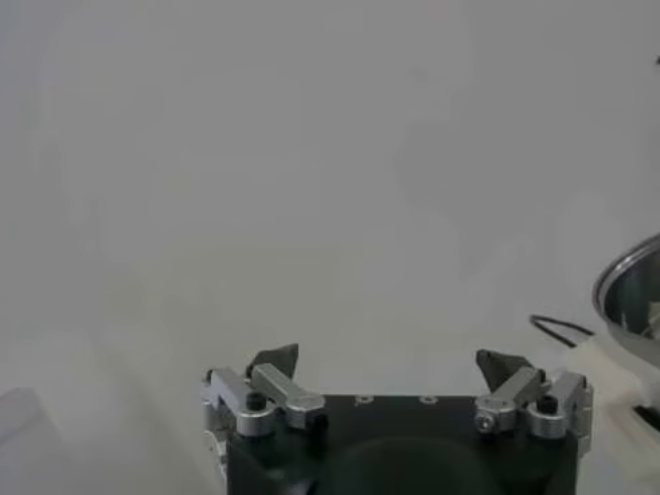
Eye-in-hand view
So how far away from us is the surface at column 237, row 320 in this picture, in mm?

700 mm

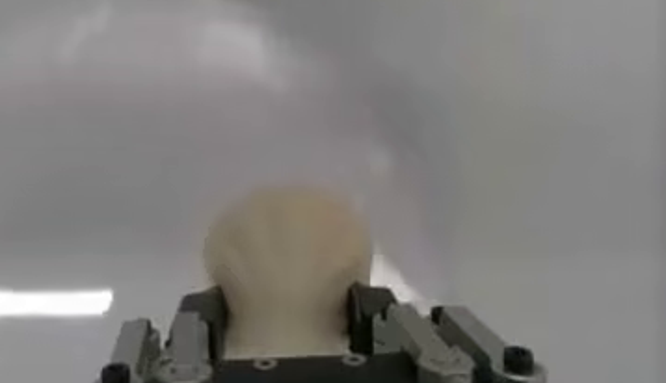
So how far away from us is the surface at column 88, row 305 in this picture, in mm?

341 mm

